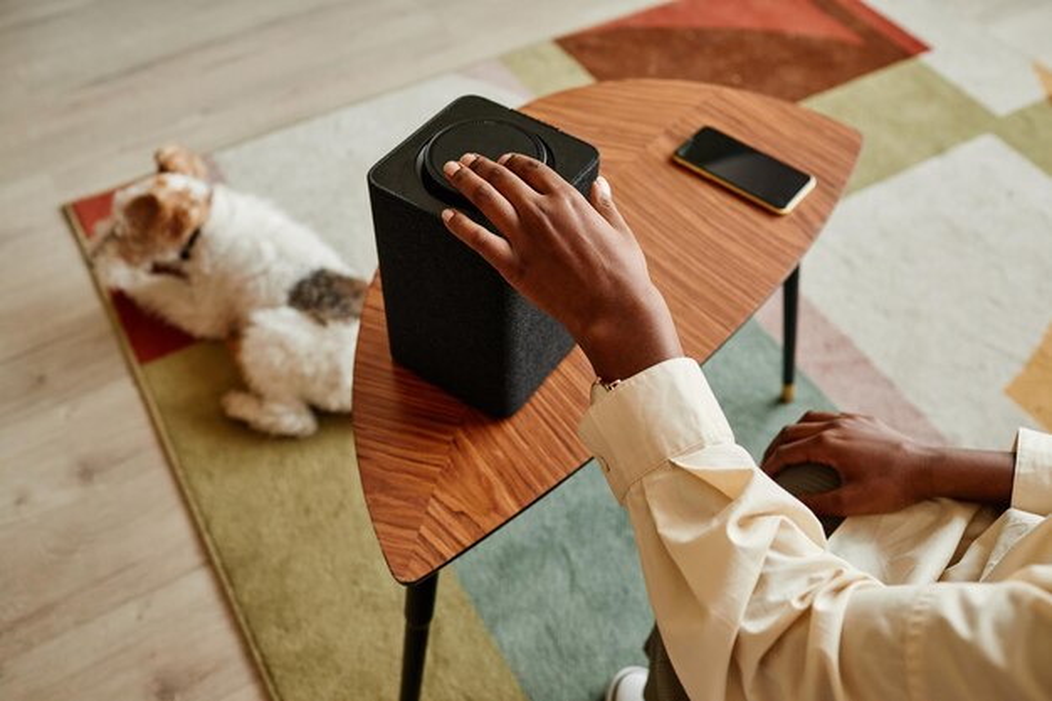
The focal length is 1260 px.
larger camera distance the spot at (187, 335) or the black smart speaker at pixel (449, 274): the spot at (187, 335)
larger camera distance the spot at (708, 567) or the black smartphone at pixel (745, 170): the black smartphone at pixel (745, 170)
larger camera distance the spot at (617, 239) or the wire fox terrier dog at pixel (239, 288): the wire fox terrier dog at pixel (239, 288)
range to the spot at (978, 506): 103.7 centimetres
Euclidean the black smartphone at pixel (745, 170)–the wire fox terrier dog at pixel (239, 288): 66.4 centimetres
